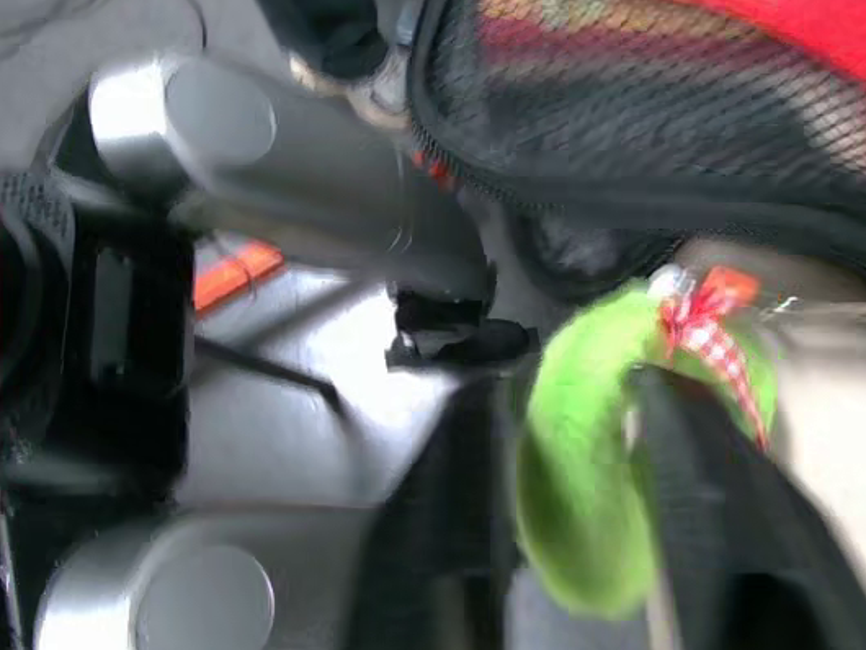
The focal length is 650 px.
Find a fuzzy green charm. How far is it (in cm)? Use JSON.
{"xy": [579, 495], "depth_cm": 9.8}
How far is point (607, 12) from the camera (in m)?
0.177
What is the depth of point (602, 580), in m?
0.099
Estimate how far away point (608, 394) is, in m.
0.100
